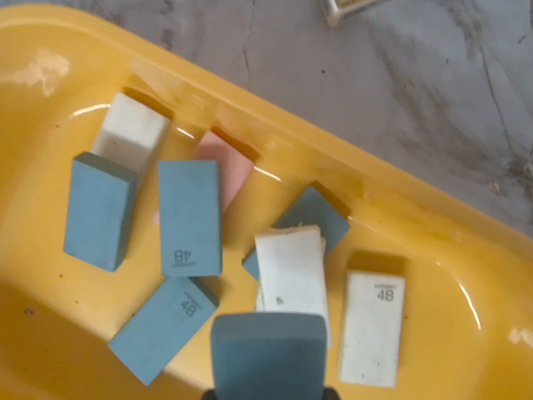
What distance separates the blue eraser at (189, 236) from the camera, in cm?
Maybe 16.1 cm.
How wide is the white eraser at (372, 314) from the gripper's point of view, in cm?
That'd be about 2.4 cm.
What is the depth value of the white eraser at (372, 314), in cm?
The white eraser at (372, 314) sits about 17.1 cm away.
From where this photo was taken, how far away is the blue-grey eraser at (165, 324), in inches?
It's roughly 6.7 in from the lens.
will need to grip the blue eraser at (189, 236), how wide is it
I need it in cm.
Around 2.4 cm, I'd say.
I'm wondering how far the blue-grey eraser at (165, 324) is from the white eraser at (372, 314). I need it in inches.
About 3.5 in apart.
